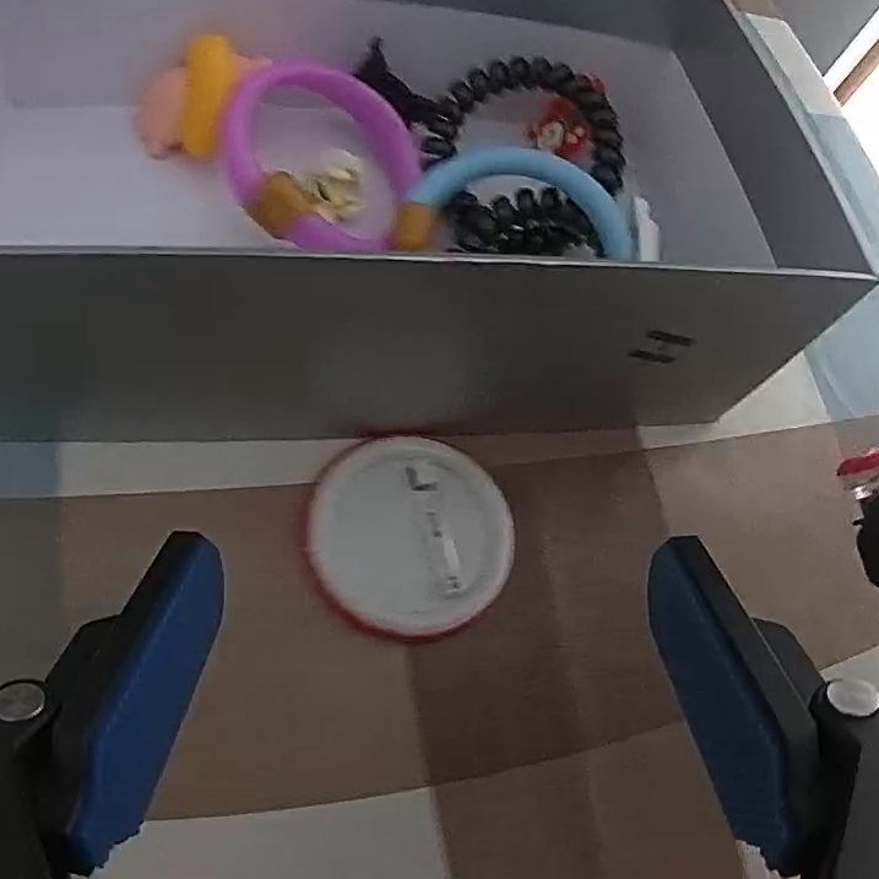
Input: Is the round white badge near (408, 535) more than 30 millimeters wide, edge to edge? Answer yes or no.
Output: yes
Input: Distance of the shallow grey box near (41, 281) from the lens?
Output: 92 millimeters
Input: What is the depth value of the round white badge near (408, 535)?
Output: 144 millimeters
